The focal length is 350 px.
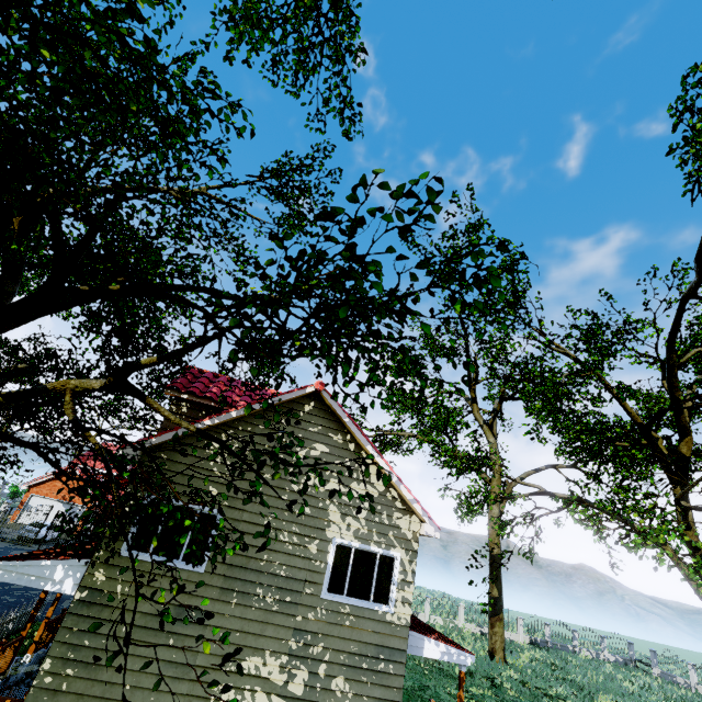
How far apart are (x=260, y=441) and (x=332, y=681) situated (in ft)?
19.6

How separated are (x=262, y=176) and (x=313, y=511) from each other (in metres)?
15.4

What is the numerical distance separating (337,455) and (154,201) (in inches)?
315

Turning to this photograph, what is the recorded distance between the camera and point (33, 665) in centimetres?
1030

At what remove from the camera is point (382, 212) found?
2.67m

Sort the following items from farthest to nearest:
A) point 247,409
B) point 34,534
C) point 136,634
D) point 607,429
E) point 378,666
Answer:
point 34,534, point 607,429, point 378,666, point 136,634, point 247,409

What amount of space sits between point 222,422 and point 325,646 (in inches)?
244

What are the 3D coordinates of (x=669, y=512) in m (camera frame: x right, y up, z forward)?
(11.65, -5.92, 12.84)

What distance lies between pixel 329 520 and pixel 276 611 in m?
2.39

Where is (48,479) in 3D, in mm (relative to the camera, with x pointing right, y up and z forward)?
(-29649, -12645, 34438)

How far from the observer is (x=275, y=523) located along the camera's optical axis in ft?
30.9

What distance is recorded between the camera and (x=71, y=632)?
7.61 m

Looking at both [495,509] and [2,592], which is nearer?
[2,592]

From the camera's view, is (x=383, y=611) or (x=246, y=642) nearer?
(x=246, y=642)

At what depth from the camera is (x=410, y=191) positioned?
2.51 meters

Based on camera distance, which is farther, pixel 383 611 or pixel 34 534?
pixel 34 534

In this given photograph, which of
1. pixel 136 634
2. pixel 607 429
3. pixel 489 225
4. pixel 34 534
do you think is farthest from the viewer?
pixel 34 534

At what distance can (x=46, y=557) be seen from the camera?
8.16m

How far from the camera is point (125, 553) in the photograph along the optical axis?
8367 mm

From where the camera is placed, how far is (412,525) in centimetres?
1030

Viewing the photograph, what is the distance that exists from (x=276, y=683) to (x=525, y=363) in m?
27.2

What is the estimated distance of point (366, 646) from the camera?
8.84m

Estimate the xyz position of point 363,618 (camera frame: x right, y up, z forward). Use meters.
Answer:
(0.33, -6.90, 9.07)
